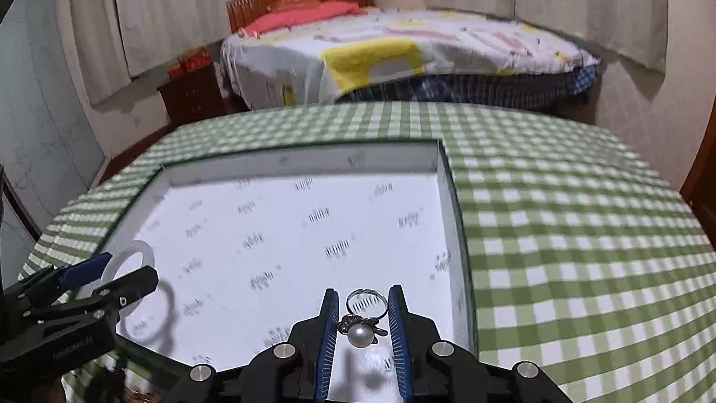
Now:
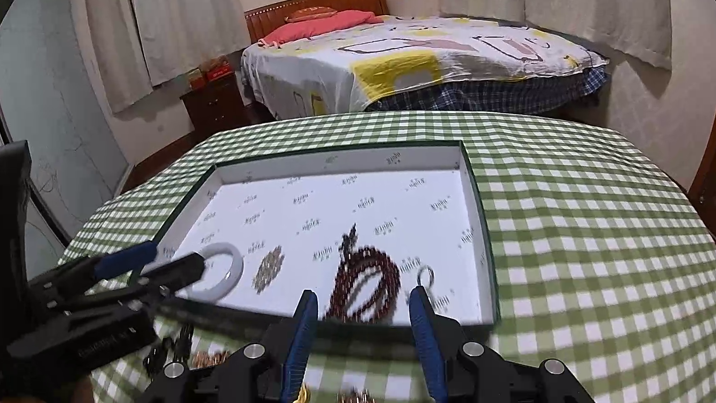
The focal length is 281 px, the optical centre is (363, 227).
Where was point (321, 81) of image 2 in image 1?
[292, 71]
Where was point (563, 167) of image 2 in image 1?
[560, 173]
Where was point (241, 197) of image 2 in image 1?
[186, 203]
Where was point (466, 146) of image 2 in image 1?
[447, 145]
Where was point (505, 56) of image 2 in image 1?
[492, 49]
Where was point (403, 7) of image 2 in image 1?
[390, 0]
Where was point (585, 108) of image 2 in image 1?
[573, 106]
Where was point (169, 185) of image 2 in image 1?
[124, 186]
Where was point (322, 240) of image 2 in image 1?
[262, 262]
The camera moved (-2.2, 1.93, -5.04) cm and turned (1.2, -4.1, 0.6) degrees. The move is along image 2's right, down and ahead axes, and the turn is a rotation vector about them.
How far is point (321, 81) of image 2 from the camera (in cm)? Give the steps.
Same point in image 1: (292, 71)
Lens distortion: too large to triangulate
Estimated depth ≈ 61.9 cm
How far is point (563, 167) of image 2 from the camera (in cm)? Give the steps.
Same point in image 1: (560, 173)
Lens distortion: too large to triangulate
Estimated depth ≈ 28.1 cm
